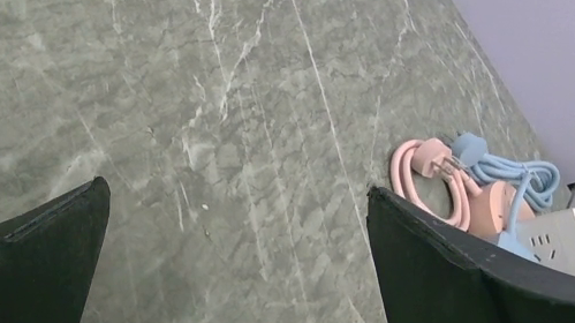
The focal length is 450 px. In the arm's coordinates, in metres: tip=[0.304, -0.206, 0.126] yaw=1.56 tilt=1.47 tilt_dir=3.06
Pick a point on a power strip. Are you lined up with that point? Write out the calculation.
Power strip: at (567, 238)
Going straight down, the gripper lands at: (115, 272)
Offset right in the image ≈ 0.372 m
Offset up in the image ≈ 0.078 m
Image right, in the arm's axes = (cos(yaw), sin(yaw)) = (cos(1.56), sin(1.56)) = (0.011, 1.000)
Image up, in the arm's axes = (-sin(yaw), cos(yaw)) = (-1.000, 0.011)
Move = offset right * image right + offset up * image up = 0.372 * (0.011, 1.000) + 0.078 * (-1.000, 0.011) = (-0.074, 0.373) m
Goal = tip + move = (0.304, -0.206) + (-0.074, 0.373) = (0.230, 0.167) m
Length of the move = sqrt((-0.074)^2 + 0.373^2) = 0.380 m
Lined up (within 0.02 m)? 0.380 >= 0.02, so no
